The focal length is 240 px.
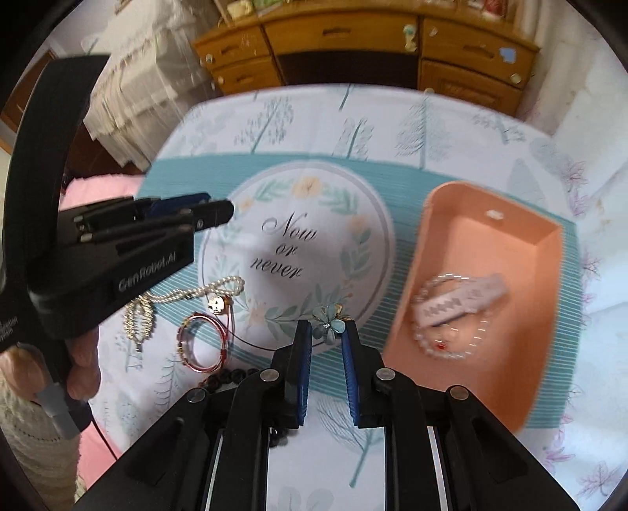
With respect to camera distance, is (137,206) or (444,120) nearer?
(137,206)

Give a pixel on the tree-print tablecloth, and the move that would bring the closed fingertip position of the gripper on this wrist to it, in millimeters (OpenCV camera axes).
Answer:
[275,118], offset (-73, -259, 168)

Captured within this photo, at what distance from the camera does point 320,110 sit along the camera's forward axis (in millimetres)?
284

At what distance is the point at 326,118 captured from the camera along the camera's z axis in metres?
0.277

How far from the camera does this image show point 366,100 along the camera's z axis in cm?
27.5

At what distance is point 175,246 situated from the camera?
94 millimetres

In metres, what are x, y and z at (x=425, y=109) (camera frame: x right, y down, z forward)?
(0.137, -0.220, 0.253)

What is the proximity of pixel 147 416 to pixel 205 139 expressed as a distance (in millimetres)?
428

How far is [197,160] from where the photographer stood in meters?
0.308

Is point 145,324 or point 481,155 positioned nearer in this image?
point 481,155

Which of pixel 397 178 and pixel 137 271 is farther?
pixel 397 178

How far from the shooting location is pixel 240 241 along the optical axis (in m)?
0.246

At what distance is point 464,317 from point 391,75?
785mm

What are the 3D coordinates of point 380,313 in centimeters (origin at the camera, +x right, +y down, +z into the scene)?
(4.7, 3.6, 19.8)

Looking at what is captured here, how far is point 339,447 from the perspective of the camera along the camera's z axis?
0.171 meters

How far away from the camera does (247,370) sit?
20.4 centimetres

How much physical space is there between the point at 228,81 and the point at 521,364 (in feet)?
4.011

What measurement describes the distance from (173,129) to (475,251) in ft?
4.806

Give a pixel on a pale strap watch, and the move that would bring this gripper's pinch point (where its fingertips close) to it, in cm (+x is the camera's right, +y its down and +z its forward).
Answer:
(459, 301), offset (10.9, -1.2, 4.4)
